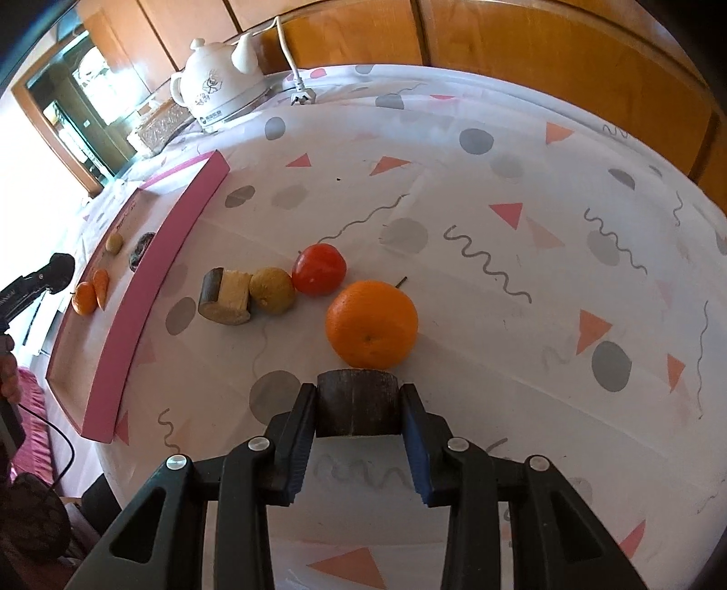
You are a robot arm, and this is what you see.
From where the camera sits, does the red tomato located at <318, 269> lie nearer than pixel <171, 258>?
yes
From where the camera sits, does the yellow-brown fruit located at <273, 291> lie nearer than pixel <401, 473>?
no
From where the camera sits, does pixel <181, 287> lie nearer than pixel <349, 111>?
yes
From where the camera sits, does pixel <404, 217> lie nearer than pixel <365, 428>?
no
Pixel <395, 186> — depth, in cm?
19.0cm
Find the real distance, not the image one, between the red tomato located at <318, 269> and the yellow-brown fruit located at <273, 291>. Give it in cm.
2.7cm
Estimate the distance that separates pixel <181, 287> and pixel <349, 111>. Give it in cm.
23.0cm
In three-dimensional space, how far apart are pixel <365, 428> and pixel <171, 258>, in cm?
21.4cm
